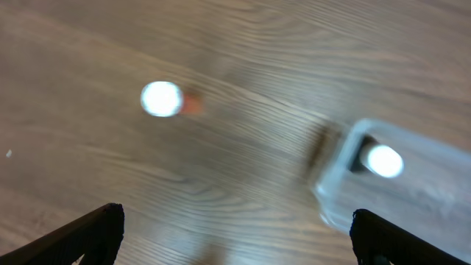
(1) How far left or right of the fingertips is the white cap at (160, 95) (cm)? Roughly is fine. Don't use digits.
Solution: Left seven centimetres.
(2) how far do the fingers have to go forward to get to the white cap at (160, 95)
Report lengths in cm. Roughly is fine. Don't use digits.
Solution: Fifteen centimetres.
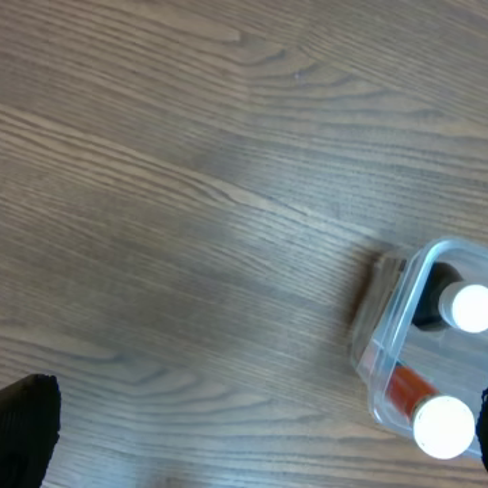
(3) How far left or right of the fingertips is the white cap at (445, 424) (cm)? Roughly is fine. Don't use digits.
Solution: Right ten centimetres.
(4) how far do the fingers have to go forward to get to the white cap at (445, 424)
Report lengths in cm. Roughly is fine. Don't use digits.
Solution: Ten centimetres.
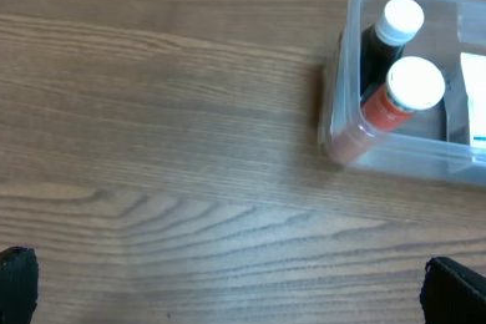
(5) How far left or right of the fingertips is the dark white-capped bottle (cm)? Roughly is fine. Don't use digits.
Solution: Right twelve centimetres.
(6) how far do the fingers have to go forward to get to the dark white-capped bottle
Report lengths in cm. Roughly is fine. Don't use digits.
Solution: Twenty-two centimetres.
